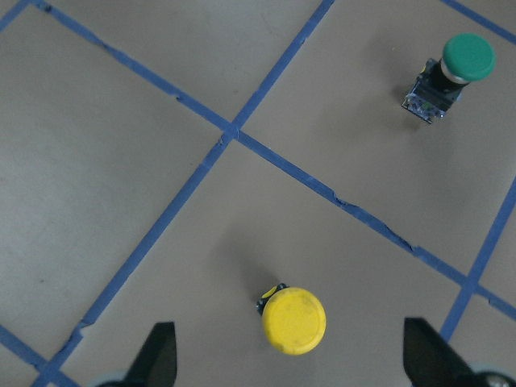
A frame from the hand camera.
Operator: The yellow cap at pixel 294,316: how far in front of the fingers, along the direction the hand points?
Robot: 7.5 cm
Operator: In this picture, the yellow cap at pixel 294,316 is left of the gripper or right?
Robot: Right
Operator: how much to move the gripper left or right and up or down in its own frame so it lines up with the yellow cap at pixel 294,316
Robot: Right: 1.0 cm, then down: 2.9 cm
